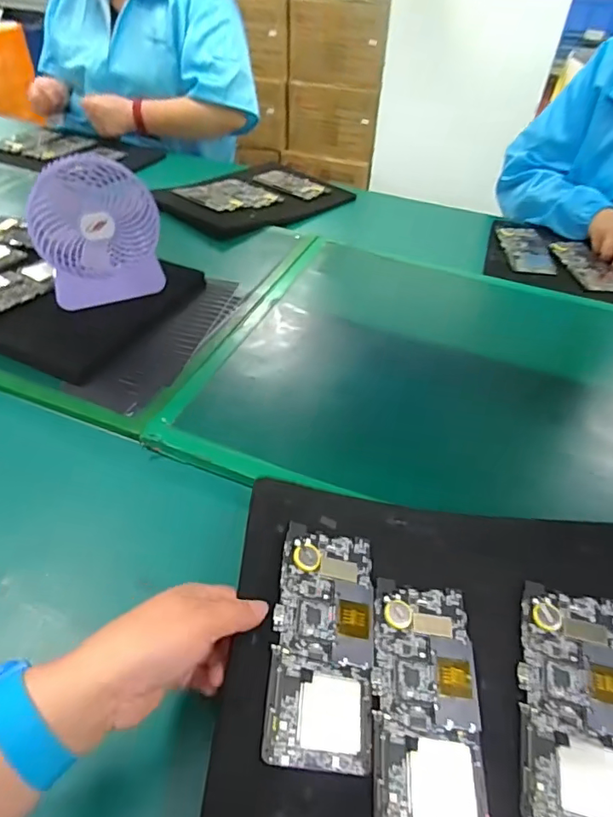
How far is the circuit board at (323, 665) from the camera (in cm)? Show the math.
Opposite edges: (335, 537), (313, 770)
Real size ≈ 16.6 cm
Apparent size = √((335 - 313)² + (770 - 537)²) = 234 px
Focal length ≈ 510 px
Depth = focal length · real size / apparent size = 510 · 16.6 / 234 = 36.2 cm
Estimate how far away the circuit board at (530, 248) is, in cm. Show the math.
Opposite edges: (496, 228), (556, 274)
Real size ≈ 13.1 cm
Apparent size = √((556 - 496)² + (274 - 228)²) = 76 px
Depth = focal length · real size / apparent size = 510 · 13.1 / 76 = 87.9 cm
